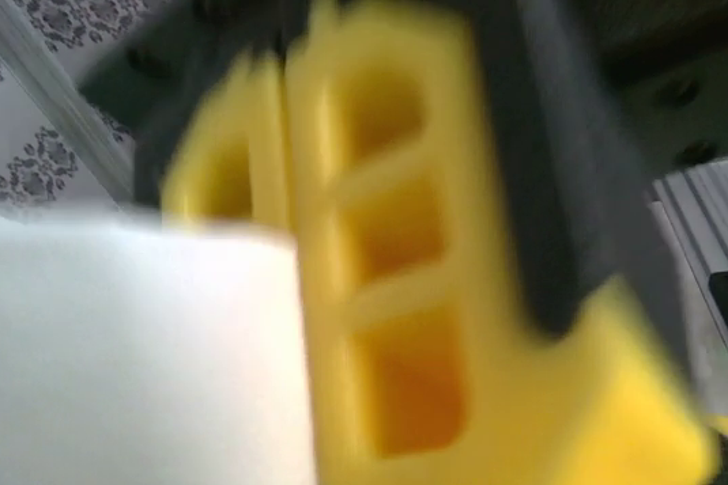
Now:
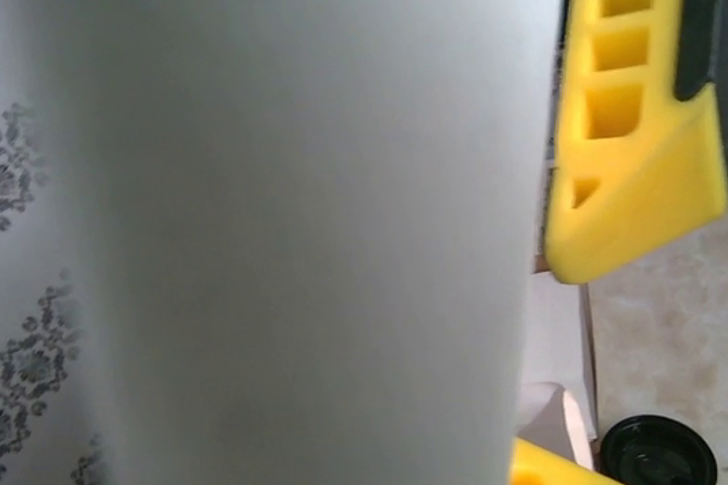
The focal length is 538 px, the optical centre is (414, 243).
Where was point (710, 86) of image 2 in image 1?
moved
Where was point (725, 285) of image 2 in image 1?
hidden
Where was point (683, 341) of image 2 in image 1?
hidden
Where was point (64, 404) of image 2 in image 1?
out of view
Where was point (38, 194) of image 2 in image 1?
out of view
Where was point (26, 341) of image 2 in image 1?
out of view
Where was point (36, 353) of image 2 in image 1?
out of view
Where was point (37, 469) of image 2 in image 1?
out of view
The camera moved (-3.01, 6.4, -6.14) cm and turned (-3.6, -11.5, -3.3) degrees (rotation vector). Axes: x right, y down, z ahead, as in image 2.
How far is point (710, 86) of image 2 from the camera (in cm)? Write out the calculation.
In image 1: it moved, so can't triangulate
Estimated depth ~ 8.7 cm
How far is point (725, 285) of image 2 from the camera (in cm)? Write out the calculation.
In image 1: hidden, so can't triangulate
Estimated depth ~ 56.2 cm
